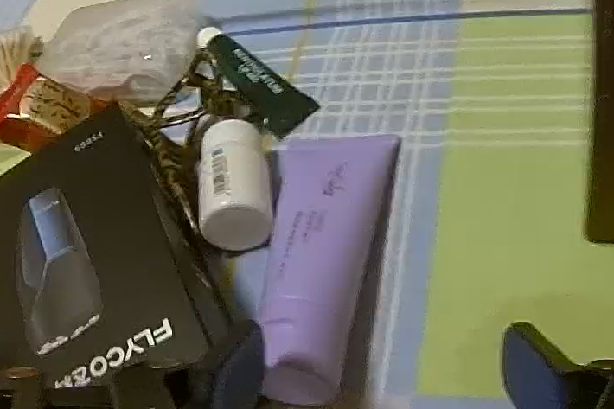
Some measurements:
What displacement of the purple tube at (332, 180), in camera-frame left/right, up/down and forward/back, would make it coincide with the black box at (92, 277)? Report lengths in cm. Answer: left by 7.5, then down by 3.1, then back by 4.3
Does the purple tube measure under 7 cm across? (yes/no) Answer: yes
